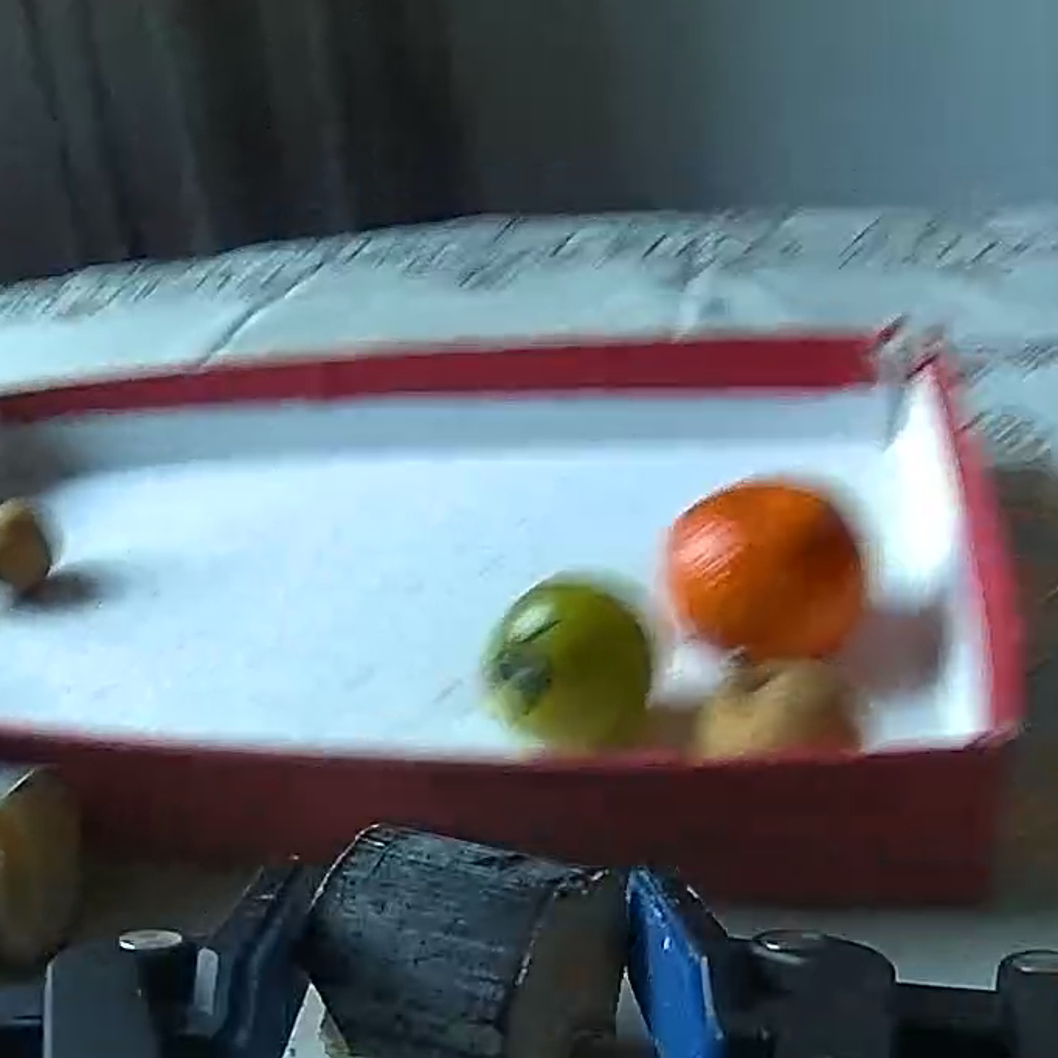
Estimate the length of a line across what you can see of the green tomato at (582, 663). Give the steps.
Actual size ≈ 3.1 cm
Endpoints: (483, 663), (655, 663)
Size in pixels = 655 - 483 = 172 px
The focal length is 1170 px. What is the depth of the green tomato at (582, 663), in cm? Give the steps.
Depth = focal length × actual size / size in pixels = 1170 × 3.1 / 172 = 21.1 cm
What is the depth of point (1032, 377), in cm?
36.8
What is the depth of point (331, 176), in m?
1.241
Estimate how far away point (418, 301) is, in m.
0.529
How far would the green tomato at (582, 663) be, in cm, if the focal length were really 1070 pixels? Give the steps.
Depth = focal length × actual size / size in pixels = 1070 × 3.1 / 172 = 19.3 cm
